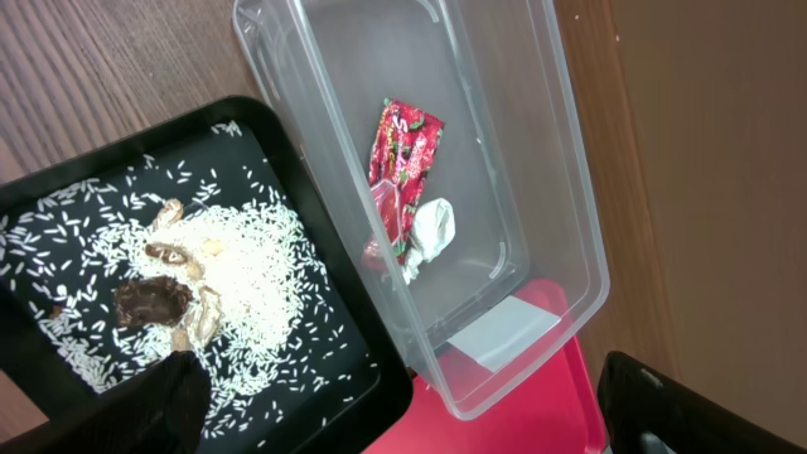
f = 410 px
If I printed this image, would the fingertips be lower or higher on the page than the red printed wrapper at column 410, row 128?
The fingertips are lower in the image.
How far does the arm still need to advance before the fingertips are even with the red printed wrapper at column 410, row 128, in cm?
I'd say 26.5 cm.
